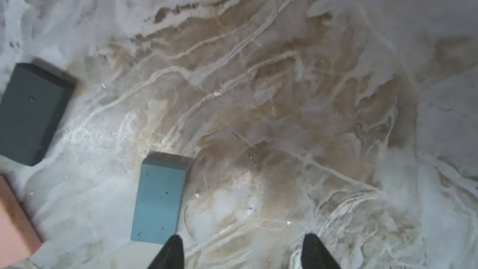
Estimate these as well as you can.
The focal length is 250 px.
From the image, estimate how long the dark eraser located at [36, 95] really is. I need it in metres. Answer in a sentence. The real-world length of the dark eraser located at [36, 95] comes to approximately 0.046 m.
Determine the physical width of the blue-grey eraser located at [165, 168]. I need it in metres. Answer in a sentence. The blue-grey eraser located at [165, 168] is roughly 0.024 m across.
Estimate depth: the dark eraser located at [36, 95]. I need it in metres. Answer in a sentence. The dark eraser located at [36, 95] has a depth from the camera of 0.121 m.
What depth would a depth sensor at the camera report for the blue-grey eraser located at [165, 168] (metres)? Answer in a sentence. By my estimate, the blue-grey eraser located at [165, 168] is 0.135 m from the camera.
